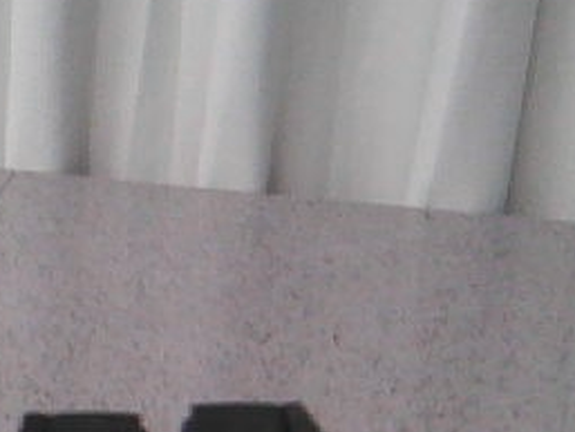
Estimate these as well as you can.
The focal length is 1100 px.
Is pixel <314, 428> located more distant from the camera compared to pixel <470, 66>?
No

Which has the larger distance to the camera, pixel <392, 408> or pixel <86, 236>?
The farther one is pixel <86, 236>.

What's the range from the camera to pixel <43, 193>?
Approximately 694 mm.

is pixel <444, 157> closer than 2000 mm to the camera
Yes

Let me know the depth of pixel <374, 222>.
Pixel <374, 222> sits about 713 mm away.

